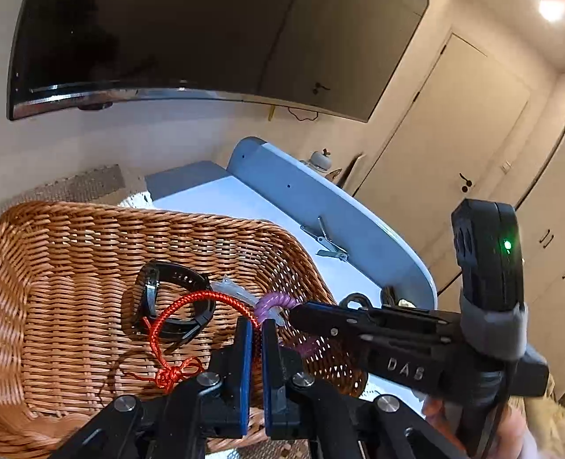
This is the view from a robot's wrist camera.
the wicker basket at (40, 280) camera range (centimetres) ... 15.9
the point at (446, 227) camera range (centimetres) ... 208.2
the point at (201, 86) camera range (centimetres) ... 19.7
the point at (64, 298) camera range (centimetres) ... 16.2
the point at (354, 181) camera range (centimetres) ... 225.4
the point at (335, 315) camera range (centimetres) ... 16.9
